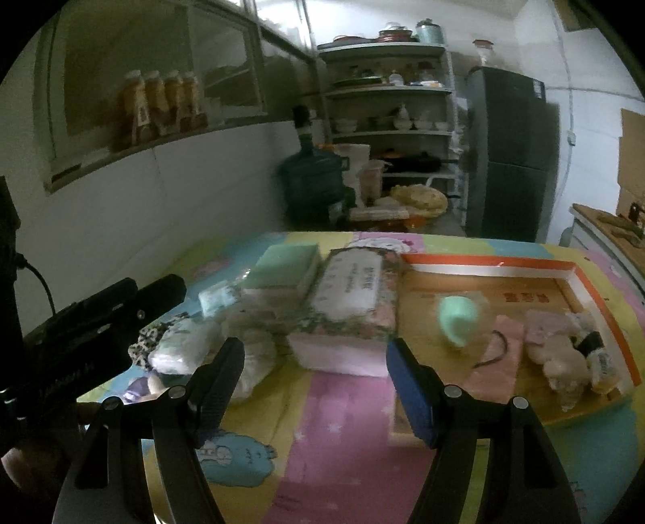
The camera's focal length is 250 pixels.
which of the spot at column 473, row 106 and the pale pink cloth seen at column 500, row 363 does the camera see from farther away -> The spot at column 473, row 106
The floral-patterned pink tissue box seen at column 347, row 319 vs the spot at column 343, row 207: is the first one nearer the camera? -> Yes
Does the spot at column 144, row 104 lie farther from the camera than the spot at column 500, row 325? -> Yes
Of the spot at column 460, row 225 and the spot at column 210, row 272, is the latter farther from the camera? -> No
